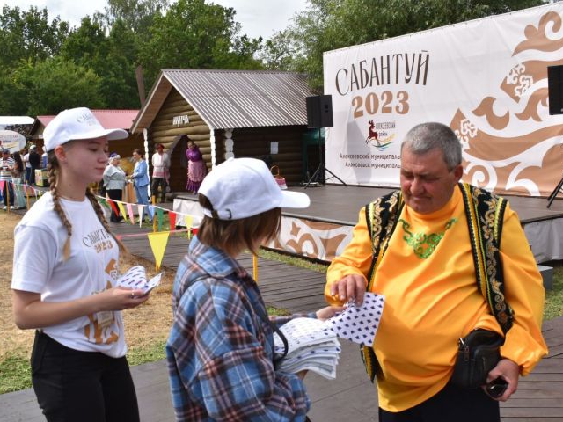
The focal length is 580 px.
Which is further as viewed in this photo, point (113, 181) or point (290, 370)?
point (113, 181)

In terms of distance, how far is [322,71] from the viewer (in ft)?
69.6

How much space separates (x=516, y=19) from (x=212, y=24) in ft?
141

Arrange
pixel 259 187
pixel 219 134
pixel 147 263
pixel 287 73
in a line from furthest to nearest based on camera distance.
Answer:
pixel 287 73, pixel 219 134, pixel 147 263, pixel 259 187

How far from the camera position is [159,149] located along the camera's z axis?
16211 millimetres

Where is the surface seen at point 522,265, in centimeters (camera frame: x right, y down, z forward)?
(84, 19, 203)

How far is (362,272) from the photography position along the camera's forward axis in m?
2.27

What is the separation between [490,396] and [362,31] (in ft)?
74.3

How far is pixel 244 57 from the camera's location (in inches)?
2120

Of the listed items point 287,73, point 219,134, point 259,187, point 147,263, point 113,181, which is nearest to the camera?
point 259,187

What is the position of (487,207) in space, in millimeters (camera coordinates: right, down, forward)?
(734, -11, 2083)

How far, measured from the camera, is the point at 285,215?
9.55m

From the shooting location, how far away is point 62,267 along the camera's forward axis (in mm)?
2102

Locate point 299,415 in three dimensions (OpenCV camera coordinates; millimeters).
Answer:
(51, 576, 1639)

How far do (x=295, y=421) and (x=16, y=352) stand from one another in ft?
14.5

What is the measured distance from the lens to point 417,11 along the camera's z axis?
72.4 ft

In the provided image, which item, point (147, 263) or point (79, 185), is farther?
point (147, 263)

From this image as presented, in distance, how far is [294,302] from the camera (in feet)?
21.1

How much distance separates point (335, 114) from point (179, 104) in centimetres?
566

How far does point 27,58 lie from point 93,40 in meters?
10.9

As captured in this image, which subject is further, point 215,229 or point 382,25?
point 382,25

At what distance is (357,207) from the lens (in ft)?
33.0

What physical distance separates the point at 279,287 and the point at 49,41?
67.4 meters
